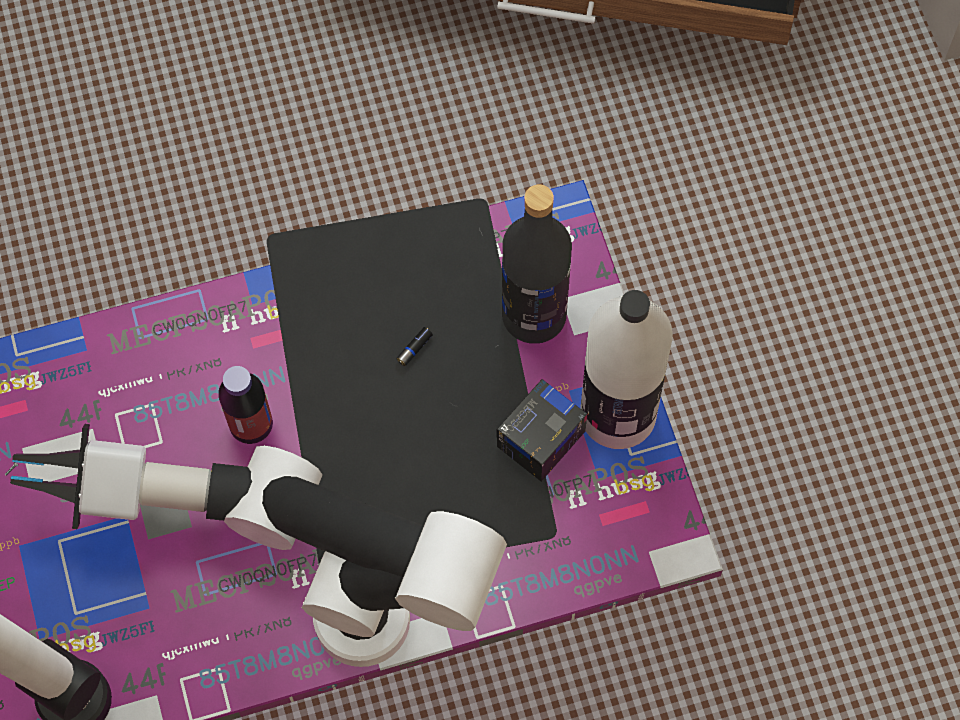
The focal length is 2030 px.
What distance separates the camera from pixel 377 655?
219.3 centimetres

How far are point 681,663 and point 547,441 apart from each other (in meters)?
0.827

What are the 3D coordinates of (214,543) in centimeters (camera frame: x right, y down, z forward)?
(-29.8, 20.6, 227.7)

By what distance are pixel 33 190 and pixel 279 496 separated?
4.277 feet

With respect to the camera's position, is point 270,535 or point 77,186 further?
point 77,186

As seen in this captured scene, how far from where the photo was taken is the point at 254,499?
7.144ft

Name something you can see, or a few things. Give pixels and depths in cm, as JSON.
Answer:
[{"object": "battery", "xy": [414, 346], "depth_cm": 235.0}]

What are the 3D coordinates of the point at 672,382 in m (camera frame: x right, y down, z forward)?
(0.298, 0.035, 3.140)

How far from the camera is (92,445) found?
2.182 metres

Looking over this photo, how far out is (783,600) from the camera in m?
3.006

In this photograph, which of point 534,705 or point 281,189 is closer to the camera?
point 534,705

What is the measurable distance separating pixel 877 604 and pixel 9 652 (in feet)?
4.991

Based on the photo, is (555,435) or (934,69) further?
(934,69)

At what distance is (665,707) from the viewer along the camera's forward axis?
2.946 metres

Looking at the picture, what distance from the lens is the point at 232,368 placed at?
220.9cm

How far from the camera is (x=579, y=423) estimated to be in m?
2.267

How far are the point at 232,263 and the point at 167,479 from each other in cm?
107.6

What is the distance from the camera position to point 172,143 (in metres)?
3.306
